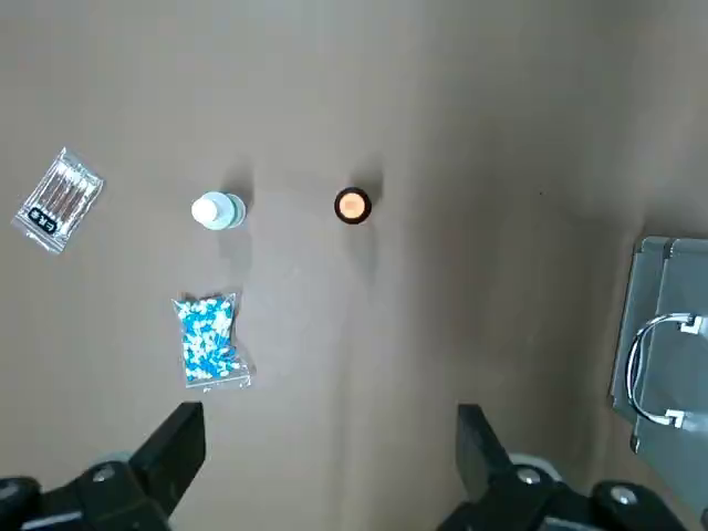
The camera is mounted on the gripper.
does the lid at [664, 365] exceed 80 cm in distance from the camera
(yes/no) No.
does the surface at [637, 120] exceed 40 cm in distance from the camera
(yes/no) Yes.
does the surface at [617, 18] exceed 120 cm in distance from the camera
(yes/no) No.
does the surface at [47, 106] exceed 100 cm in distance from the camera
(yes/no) No.
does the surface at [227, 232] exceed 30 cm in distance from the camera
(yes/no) Yes.
